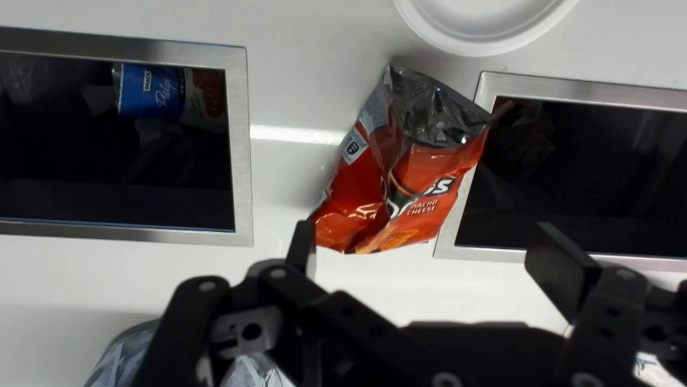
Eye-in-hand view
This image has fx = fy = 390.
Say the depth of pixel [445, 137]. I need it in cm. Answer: Maybe 25.0 centimeters.
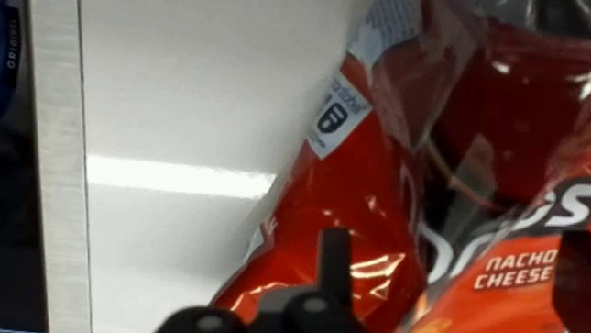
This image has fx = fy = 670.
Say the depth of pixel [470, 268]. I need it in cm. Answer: Maybe 16.2 centimeters.
